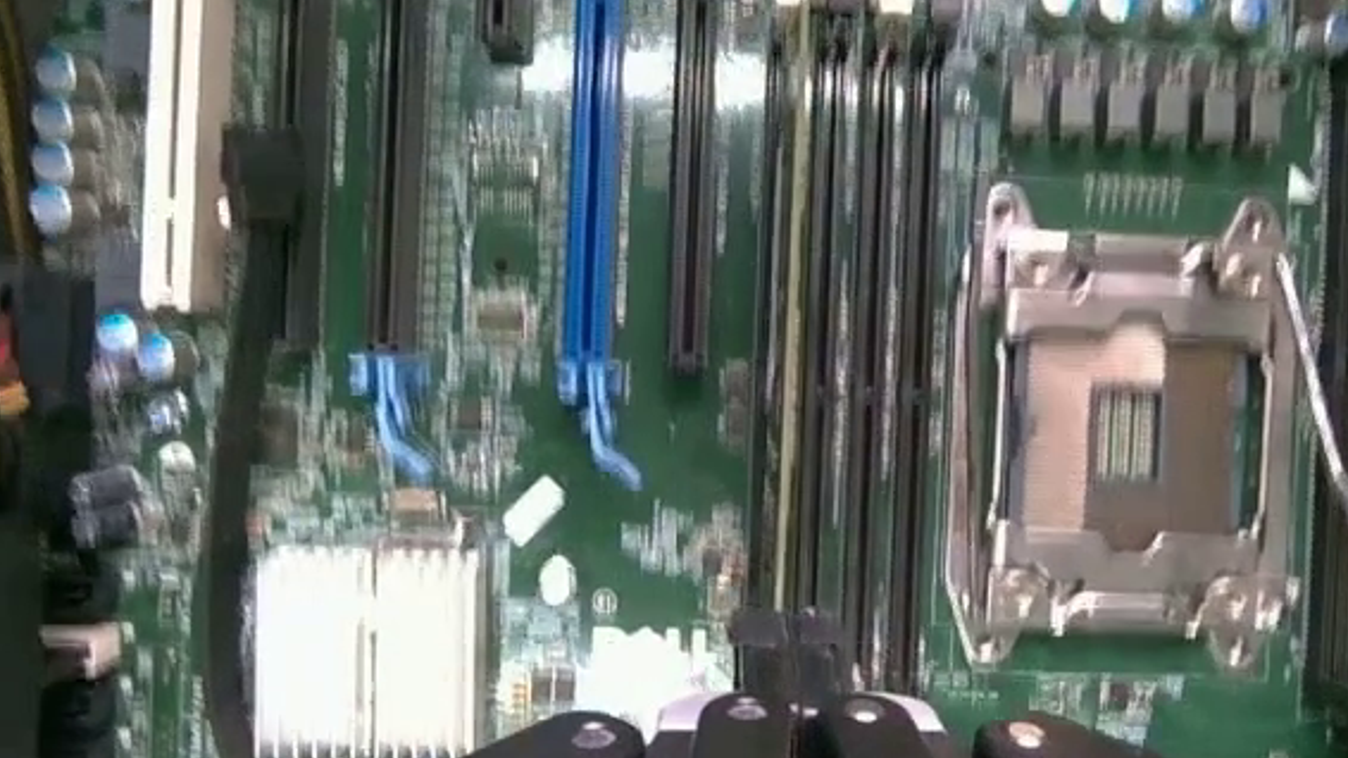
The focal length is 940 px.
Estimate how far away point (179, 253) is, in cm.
18.2
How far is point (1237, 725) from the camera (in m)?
0.206
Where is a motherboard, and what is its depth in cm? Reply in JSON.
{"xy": [629, 206], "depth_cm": 20.0}
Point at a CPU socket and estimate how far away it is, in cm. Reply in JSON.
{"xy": [1149, 373], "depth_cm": 20.2}
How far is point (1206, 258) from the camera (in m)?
0.200
